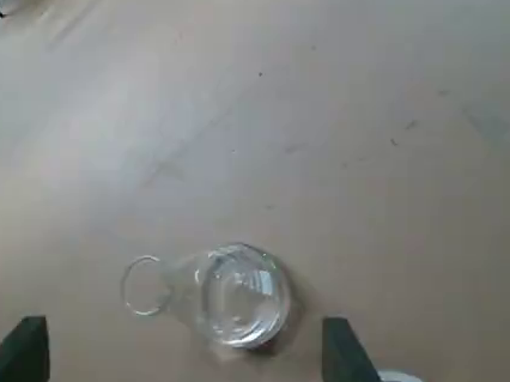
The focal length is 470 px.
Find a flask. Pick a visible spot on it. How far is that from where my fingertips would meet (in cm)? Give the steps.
Where the fingertips would meet: pixel (189, 322), depth ≈ 15.6 cm
Flask: pixel (232, 297), depth ≈ 40.0 cm
Ahead = object depth - fingertip depth = 40.0 - 15.6 = 24.4 cm
Right of the fingertips ≈ 2.4 cm
Down from the fingertips ≈ 6.4 cm
Total distance = √(ahead² + right² + down²) = √(24.4² + 2.4² + 6.4²) = 25.3 cm
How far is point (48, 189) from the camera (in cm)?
53.9
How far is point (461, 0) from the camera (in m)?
0.39
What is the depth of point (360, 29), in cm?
42.5
